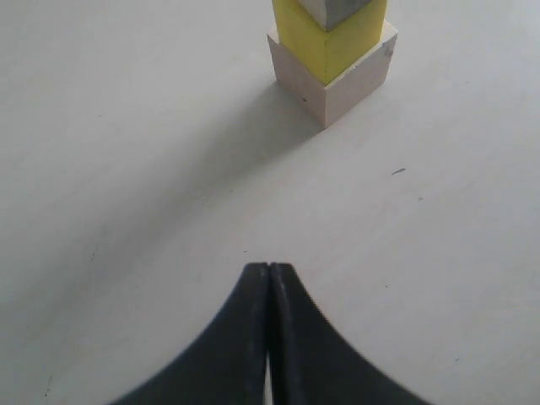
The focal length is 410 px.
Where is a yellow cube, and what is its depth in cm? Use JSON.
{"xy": [326, 52], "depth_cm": 29.8}
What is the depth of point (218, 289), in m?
0.383
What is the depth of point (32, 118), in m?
0.460
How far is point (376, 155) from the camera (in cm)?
40.0
